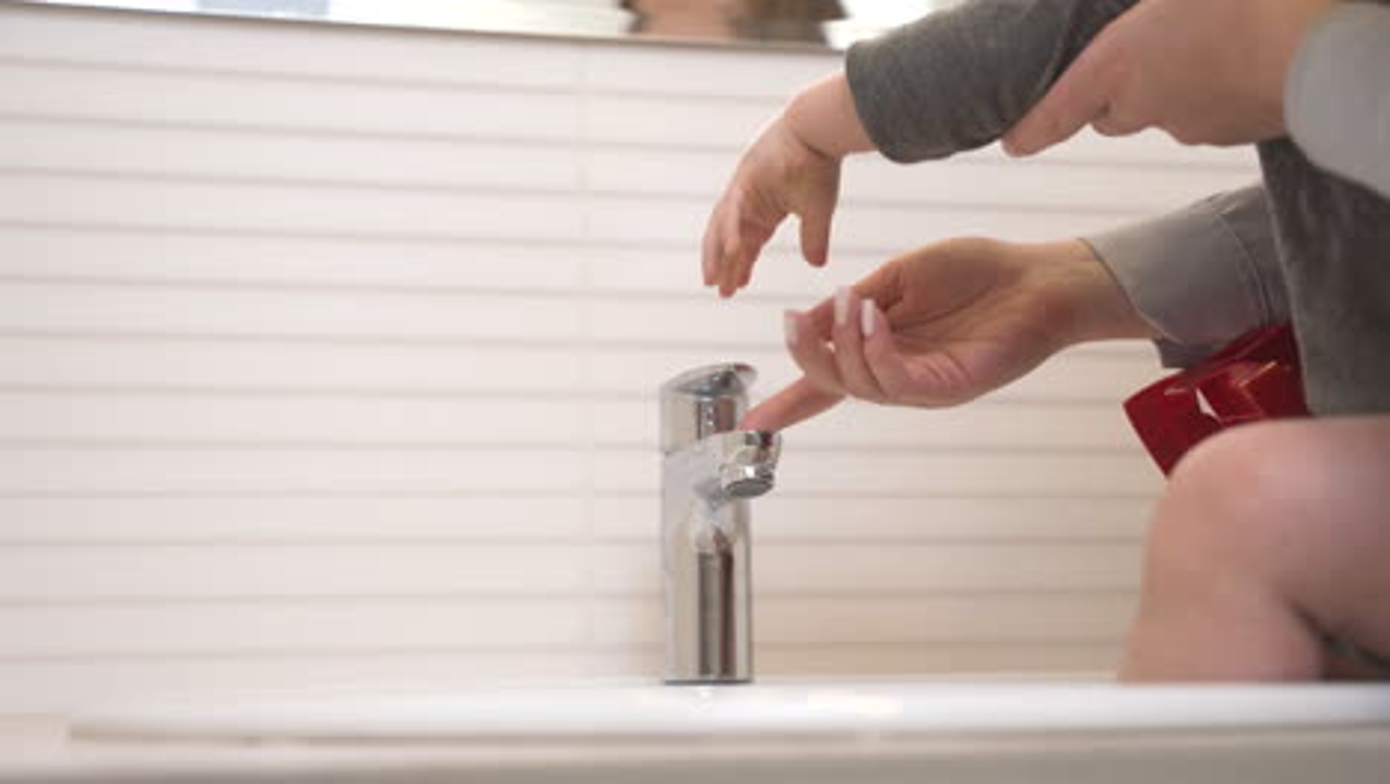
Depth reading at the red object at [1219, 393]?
1.18 metres, roughly.
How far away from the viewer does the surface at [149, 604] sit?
1.32 metres, roughly.
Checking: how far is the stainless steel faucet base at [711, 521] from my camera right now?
It's roughly 1.27 metres from the lens.
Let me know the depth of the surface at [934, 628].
The camera is 1.40 metres from the surface at [934, 628].
